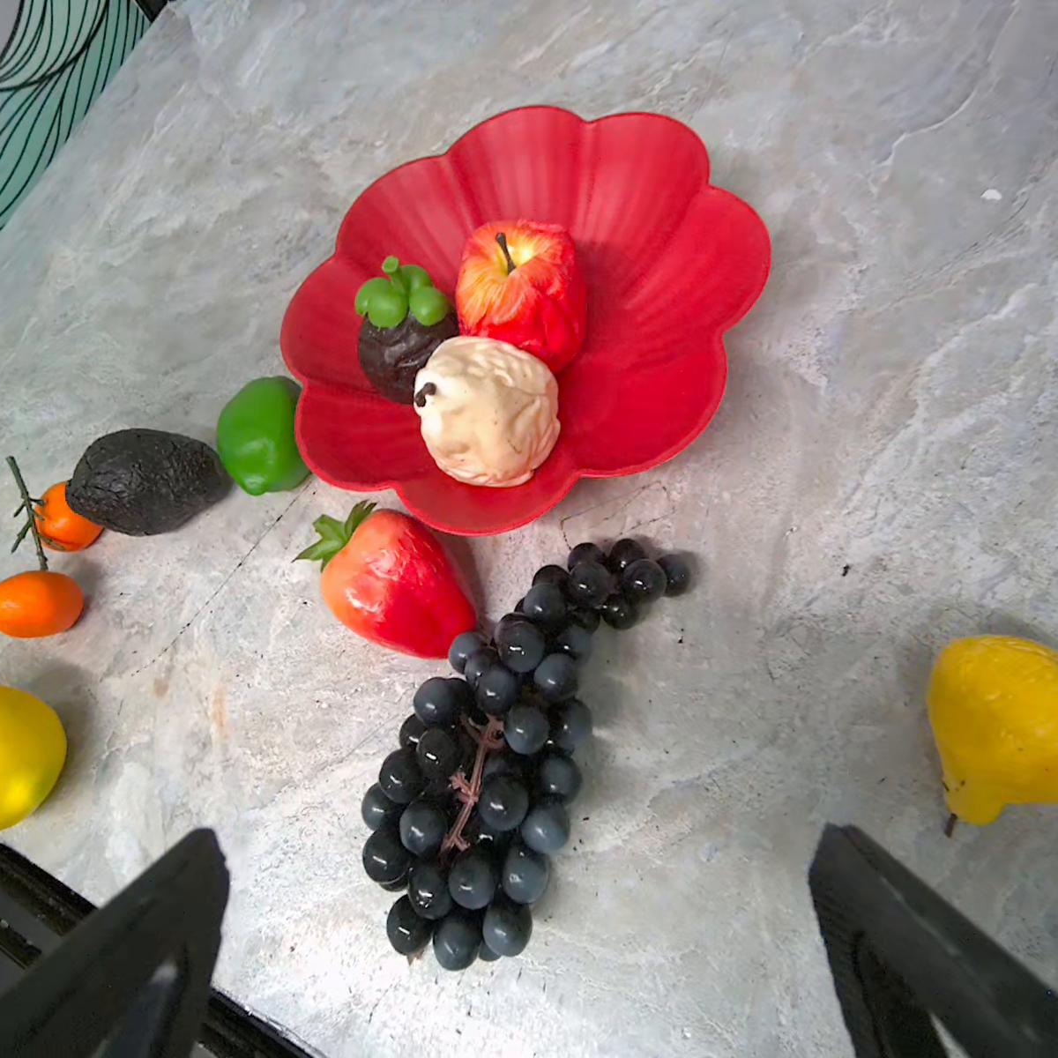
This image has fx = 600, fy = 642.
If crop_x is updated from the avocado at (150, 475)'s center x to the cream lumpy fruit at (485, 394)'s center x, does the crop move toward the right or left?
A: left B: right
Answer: B: right
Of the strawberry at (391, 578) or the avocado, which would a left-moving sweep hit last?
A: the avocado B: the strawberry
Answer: A: the avocado
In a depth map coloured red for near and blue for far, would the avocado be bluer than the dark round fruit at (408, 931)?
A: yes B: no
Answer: A: yes
